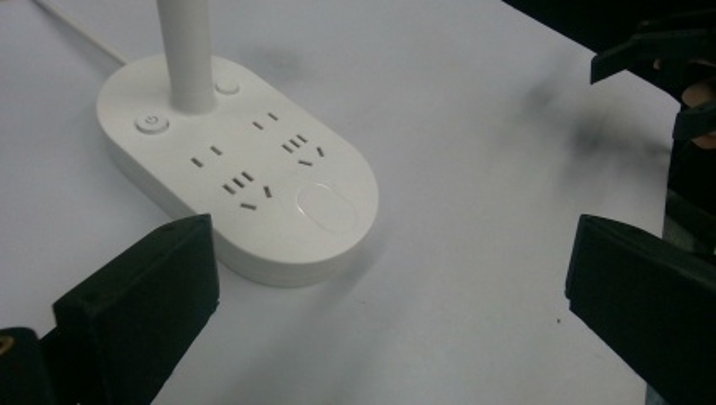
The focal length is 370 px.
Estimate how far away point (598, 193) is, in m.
0.321
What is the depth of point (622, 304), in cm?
7.5
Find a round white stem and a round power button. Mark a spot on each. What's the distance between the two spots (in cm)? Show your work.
Round white stem: at (188, 51), depth: about 18.0 cm
Round power button: at (151, 124), depth: about 19.7 cm
Offset in the image plane: about 4.3 cm
Depth offset = 19.7 - 18.0 = 1.7 cm
Total distance = sqrt(offset in the image plane^2 + depth offset^2) = sqrt(4.3^2 + 1.7^2) = 4.6 cm
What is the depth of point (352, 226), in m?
0.197
